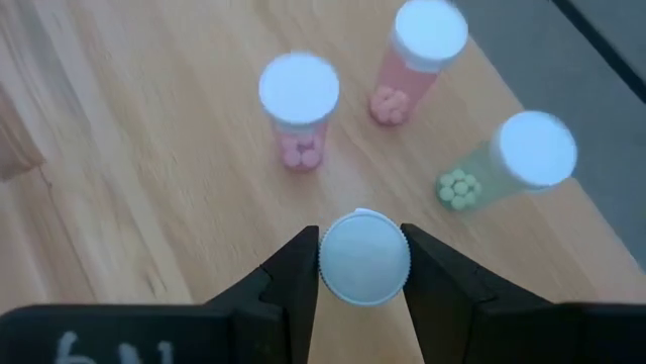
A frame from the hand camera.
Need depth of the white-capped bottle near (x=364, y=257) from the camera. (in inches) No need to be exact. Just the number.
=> 3
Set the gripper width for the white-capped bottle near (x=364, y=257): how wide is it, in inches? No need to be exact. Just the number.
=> 1
